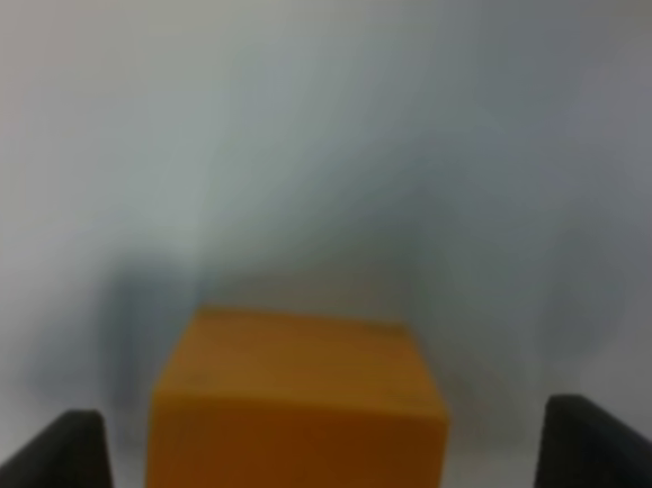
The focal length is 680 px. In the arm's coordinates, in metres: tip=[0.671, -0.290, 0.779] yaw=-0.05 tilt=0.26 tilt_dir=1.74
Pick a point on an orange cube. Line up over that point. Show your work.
Orange cube: pixel (297, 422)
Spot straight below the gripper: (308, 435)
Gap right in the picture: about -0.002 m
Gap up in the picture: about 0.012 m
Picture right, in the arm's axes = (cos(yaw), sin(yaw)) = (cos(-0.05), sin(-0.05)) = (0.999, -0.050)
Picture up, in the arm's axes = (-sin(yaw), cos(yaw)) = (0.050, 0.999)
Move = gap right * picture right + gap up * picture up = -0.002 * (0.999, -0.050) + 0.012 * (0.050, 0.999) = (-0.001, 0.012) m
Target = tip + move = (0.671, -0.290) + (-0.001, 0.012) = (0.670, -0.278) m
Distance to move = sqrt((-0.001)^2 + 0.012^2) = 0.012 m
Lined up before moving (within 0.02 m)? 0.012 < 0.02, so yes
